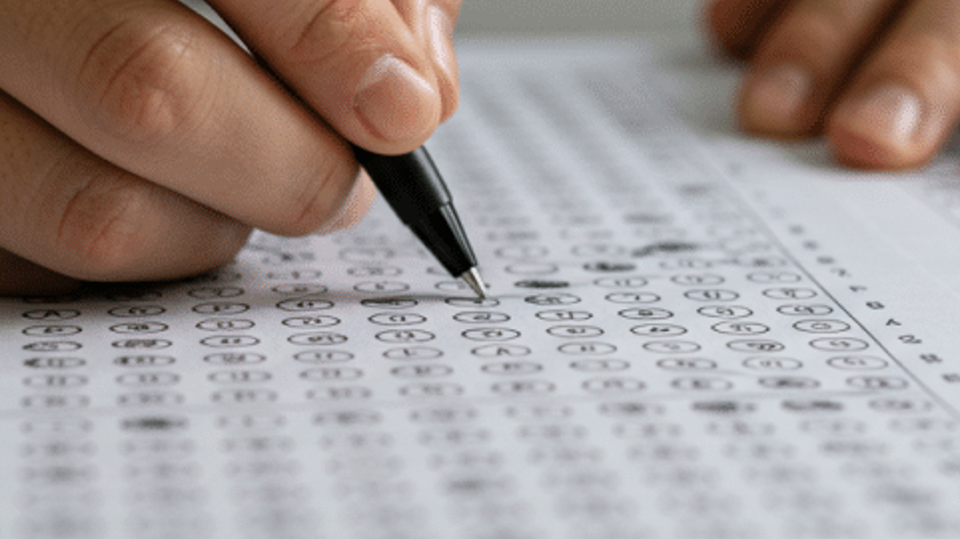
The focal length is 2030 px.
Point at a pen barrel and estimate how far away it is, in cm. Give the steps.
Pixel: (422, 204)
Endpoints: (362, 148), (472, 268)
Span in the image = √((472 - 362)² + (268 - 148)²) = 163 px
True span ≈ 2.1 cm
Distance from the camera = focal length · true span / span in the image = 2030 · 2.1 / 163 = 26.2 cm
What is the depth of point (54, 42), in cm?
24.5
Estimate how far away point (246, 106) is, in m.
0.248
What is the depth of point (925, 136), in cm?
33.8
